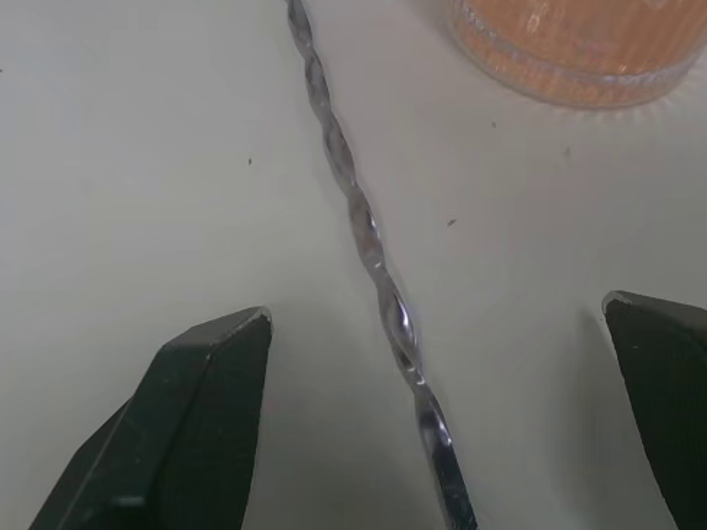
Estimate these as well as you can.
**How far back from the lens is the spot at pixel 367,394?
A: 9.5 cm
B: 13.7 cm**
A

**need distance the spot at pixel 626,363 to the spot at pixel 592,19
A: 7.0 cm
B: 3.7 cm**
A

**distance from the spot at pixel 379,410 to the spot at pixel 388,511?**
1.6 cm.

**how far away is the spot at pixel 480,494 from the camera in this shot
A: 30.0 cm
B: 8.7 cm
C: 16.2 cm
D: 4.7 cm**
B

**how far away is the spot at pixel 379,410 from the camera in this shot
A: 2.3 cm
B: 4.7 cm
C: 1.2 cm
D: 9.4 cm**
D

